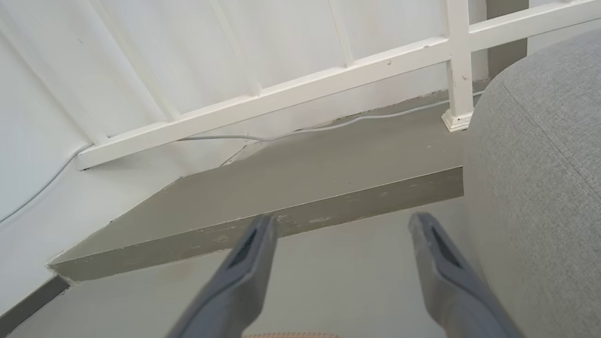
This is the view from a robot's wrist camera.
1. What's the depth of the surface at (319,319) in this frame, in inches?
20.9 inches.
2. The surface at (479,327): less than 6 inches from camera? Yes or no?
Yes.
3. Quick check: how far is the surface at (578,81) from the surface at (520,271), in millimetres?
153 millimetres.
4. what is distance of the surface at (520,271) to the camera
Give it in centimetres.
24.0 centimetres.
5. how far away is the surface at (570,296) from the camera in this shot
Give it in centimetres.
17.8 centimetres.
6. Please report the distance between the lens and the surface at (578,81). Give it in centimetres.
24.2 centimetres.
